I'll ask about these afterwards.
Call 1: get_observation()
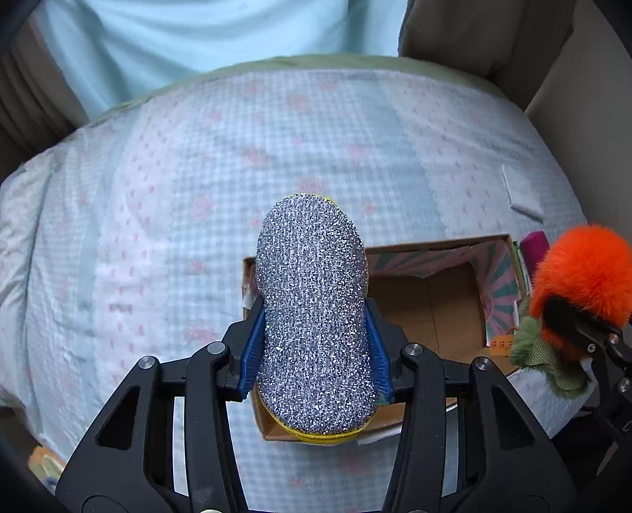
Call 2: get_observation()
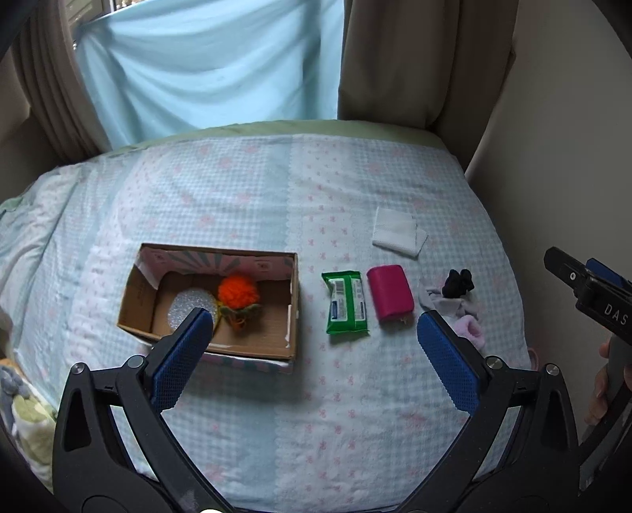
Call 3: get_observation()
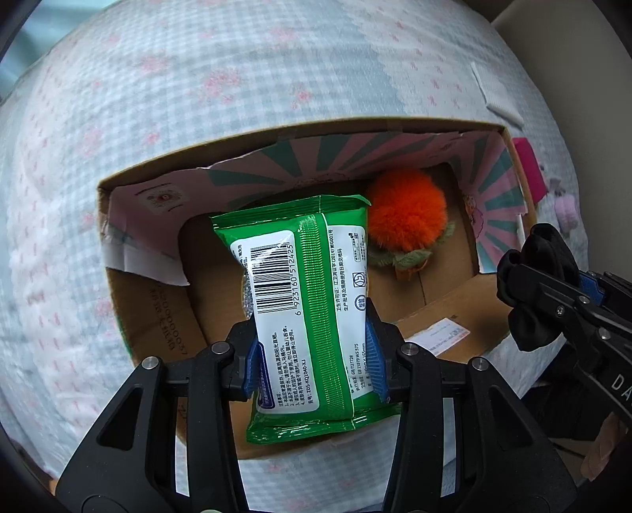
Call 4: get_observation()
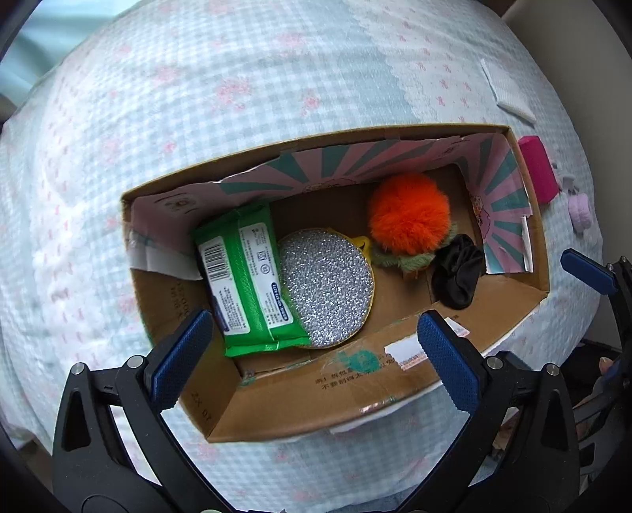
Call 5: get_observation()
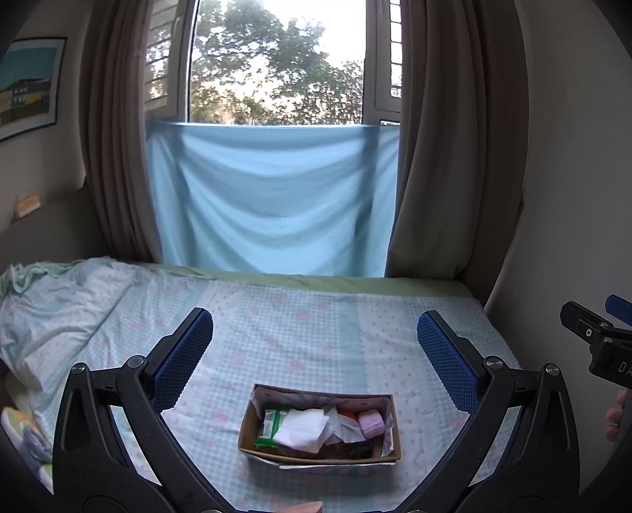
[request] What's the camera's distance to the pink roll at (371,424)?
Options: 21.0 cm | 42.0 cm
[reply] 42.0 cm
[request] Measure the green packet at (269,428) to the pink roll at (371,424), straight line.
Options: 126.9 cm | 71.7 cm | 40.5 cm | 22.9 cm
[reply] 22.9 cm
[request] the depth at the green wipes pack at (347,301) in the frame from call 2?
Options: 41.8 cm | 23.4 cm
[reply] 41.8 cm
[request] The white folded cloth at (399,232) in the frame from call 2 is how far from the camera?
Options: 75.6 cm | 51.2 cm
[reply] 51.2 cm
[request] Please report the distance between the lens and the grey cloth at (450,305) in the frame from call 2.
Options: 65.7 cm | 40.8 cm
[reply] 40.8 cm
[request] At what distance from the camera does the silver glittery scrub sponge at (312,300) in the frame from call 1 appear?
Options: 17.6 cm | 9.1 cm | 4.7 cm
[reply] 9.1 cm
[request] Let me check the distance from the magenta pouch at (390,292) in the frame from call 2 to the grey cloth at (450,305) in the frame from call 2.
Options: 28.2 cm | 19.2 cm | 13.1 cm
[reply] 13.1 cm
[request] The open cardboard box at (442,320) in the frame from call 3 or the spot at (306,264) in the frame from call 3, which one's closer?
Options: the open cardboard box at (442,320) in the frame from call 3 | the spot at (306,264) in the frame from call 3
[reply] the spot at (306,264) in the frame from call 3
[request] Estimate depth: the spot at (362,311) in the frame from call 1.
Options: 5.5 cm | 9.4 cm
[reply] 9.4 cm
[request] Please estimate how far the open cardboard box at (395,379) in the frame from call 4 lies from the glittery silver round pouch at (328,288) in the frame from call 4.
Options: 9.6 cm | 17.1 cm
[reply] 9.6 cm
